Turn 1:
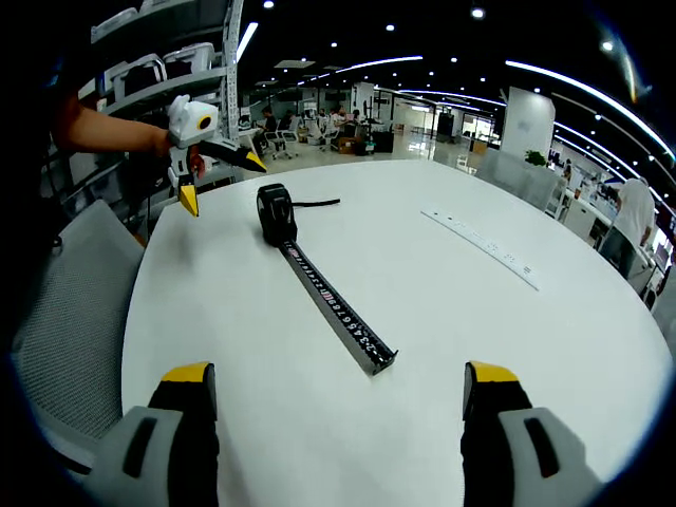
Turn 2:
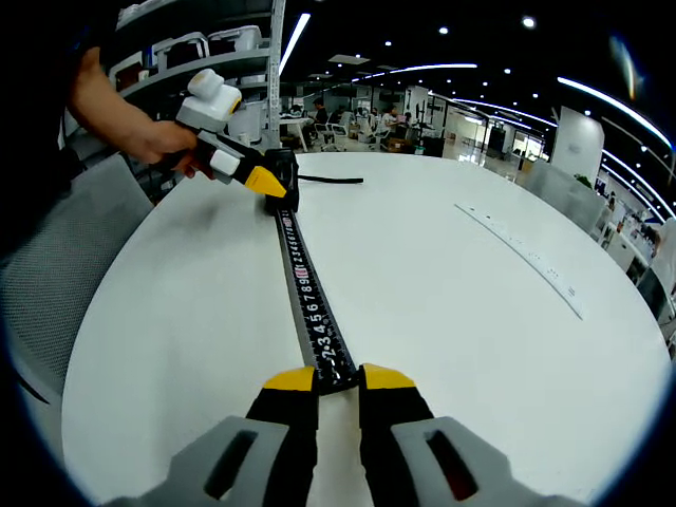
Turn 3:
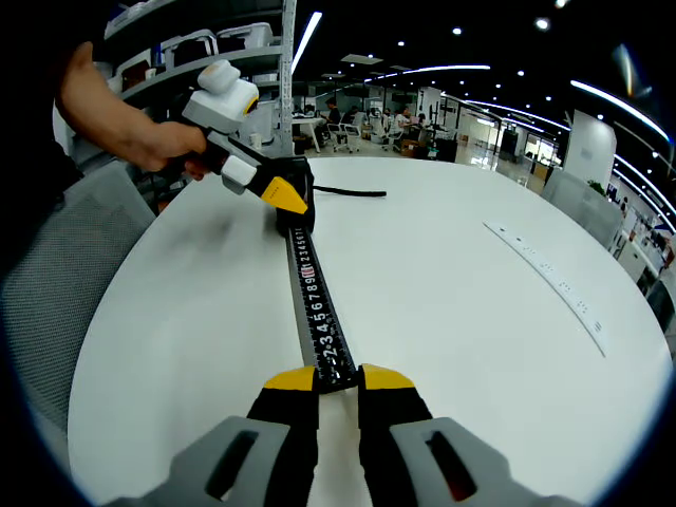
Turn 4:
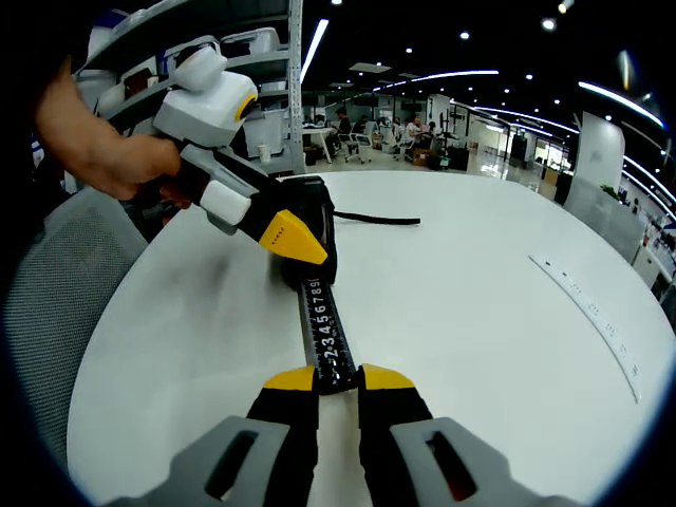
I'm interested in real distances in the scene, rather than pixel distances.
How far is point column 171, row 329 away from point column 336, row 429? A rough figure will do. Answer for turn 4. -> Approx. 6 inches
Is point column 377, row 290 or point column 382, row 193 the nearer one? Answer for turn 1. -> Point column 377, row 290
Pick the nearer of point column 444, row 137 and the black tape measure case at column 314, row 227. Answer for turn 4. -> The black tape measure case at column 314, row 227
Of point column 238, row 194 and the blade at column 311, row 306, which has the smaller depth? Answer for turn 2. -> The blade at column 311, row 306
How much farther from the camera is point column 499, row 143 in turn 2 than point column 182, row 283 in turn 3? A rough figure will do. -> 168 inches
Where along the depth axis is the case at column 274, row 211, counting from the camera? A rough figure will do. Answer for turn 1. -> Approx. 12 inches
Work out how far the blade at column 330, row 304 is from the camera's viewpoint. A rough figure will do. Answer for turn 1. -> Approx. 9 inches
